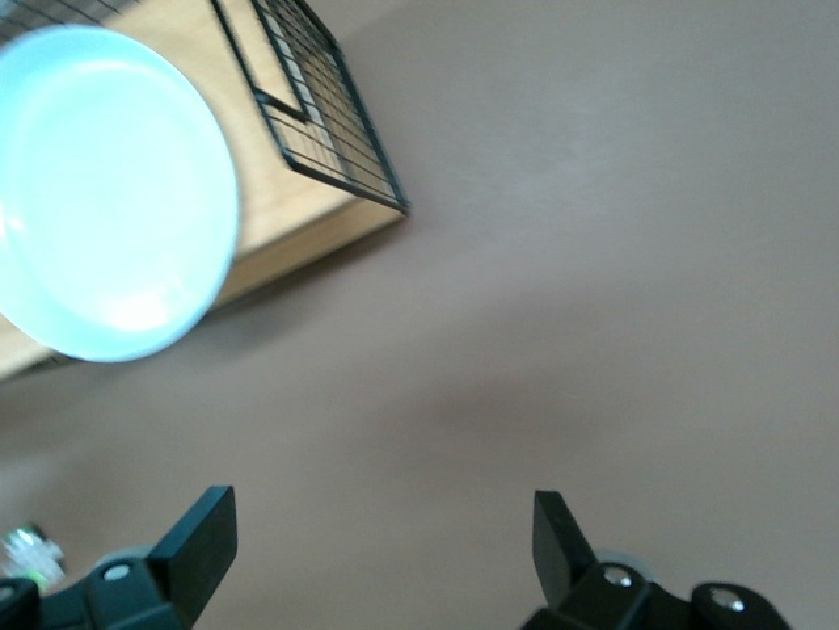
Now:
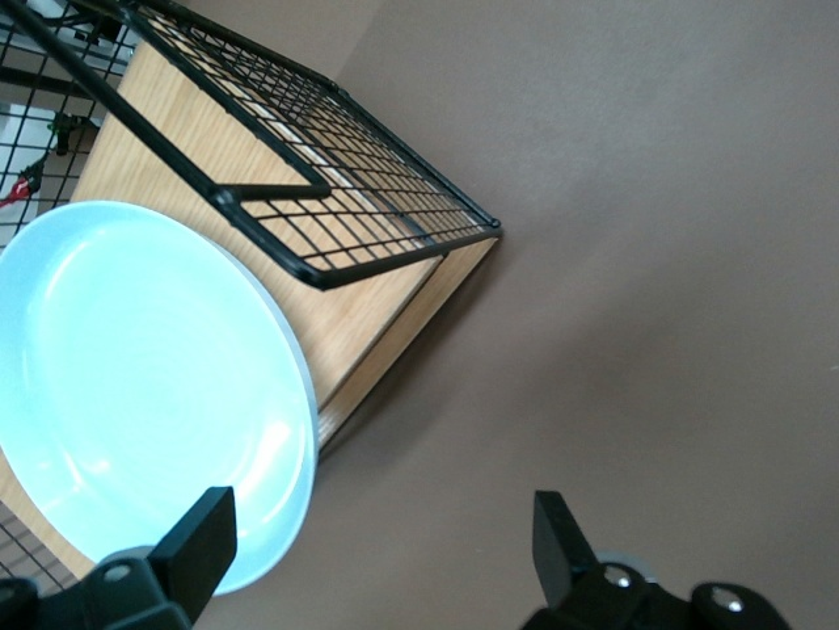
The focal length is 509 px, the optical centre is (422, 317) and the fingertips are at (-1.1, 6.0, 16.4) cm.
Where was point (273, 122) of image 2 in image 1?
[290, 61]
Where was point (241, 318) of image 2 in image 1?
[206, 173]
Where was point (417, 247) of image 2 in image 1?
[348, 183]
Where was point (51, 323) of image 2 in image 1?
[41, 105]
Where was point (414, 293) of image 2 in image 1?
[330, 213]
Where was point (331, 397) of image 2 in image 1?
[242, 256]
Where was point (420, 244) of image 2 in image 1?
[350, 183]
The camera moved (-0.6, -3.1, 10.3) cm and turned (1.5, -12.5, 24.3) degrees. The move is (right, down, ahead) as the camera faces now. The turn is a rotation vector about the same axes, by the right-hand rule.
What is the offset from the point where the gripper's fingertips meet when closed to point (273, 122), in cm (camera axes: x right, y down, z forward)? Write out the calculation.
Same point in image 1: (290, 61)
Lens distortion: small
Without the rotation = (290, 61) rotated by (-1.5, 12.5, -24.3) degrees = (317, 139)
Disparity in x = 317 - 273 = 44 px
Pixels from centre = 317 - 422 = -105 px
Depth = (focal length * move right - pixels from centre * move ahead) / disparity = (509 * (-0.6) - (-105) * 10.3) / 44 = (-305.4 - (-1081.5)) / 44 = 776.1 / 44 = 17.6 cm
Right of the camera = (x - centre x) * depth / focal length = (273 - 422) * 17.6 / 509 = -5.2 cm
Down from the camera = (y - centre y) * depth / focal length = (122 - 317) * 17.6 / 509 = -6.7 cm
Offset = (right, down, depth) - fingertips = (-5.2, -6.7, 17.6) - (-1.1, 6.0, 16.4) = (-4.1, -12.7, 1.2) cm
Is that point where the fingertips would close? no
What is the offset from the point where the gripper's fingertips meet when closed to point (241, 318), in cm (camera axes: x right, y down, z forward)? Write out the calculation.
Same point in image 1: (206, 173)
Lens distortion: small
Without the rotation = (206, 173) rotated by (-1.5, 12.5, -24.3) degrees = (292, 268)
Disparity in x = 292 - 241 = 51 px
Pixels from centre = 292 - 422 = -130 px
Depth = (focal length * move right - pixels from centre * move ahead) / disparity = (509 * (-0.6) - (-130) * 10.3) / 51 = (-305.4 - (-1339)) / 51 = 1033.6 / 51 = 20.3 cm
Right of the camera = (x - centre x) * depth / focal length = (241 - 422) * 20.3 / 509 = -7.2 cm
Down from the camera = (y - centre y) * depth / focal length = (318 - 317) * 20.3 / 509 = 0.0 cm
Offset = (right, down, depth) - fingertips = (-7.2, 0.0, 20.3) - (-1.1, 6.0, 16.4) = (-6.1, -6.0, 3.9) cm
Is that point where the fingertips would close? no
